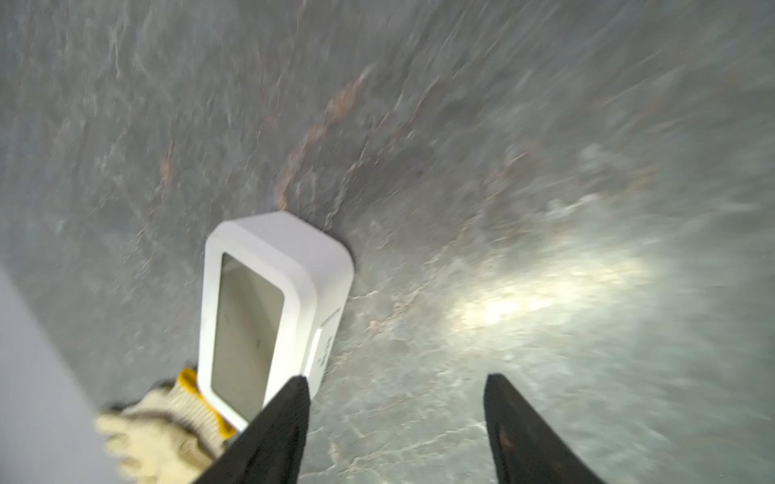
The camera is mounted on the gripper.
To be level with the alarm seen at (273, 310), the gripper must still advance 52 millimeters.
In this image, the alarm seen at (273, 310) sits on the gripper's left.
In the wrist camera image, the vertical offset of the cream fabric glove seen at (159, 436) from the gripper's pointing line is 236 millimeters down.
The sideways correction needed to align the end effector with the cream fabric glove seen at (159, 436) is 261 millimeters to the left.
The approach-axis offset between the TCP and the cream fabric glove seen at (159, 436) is 117 millimeters.
